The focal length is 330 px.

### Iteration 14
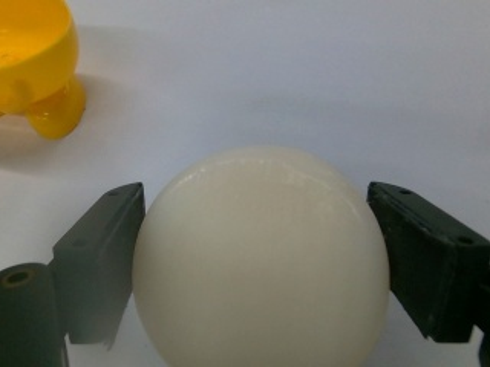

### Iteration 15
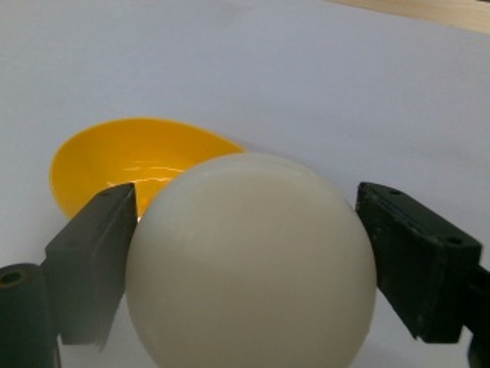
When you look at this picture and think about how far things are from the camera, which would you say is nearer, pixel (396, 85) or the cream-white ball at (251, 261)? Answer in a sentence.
The cream-white ball at (251, 261) sits closer.
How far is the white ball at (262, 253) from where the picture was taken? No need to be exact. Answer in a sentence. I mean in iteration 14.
It's roughly 7 cm from the lens.
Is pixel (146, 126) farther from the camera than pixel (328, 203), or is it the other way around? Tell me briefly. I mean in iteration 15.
Farther: pixel (146, 126)
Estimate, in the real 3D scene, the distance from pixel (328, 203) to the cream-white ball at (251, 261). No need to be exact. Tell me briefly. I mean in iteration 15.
2 cm or so.
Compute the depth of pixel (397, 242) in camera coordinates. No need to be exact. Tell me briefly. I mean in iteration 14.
Looks like 8 cm.
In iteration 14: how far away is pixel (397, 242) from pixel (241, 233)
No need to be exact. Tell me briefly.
Estimated: 4 cm.
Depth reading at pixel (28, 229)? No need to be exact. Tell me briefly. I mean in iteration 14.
16 cm.
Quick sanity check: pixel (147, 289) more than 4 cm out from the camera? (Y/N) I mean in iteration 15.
Y
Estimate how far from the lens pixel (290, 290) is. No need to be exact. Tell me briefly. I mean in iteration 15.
Roughly 7 cm.
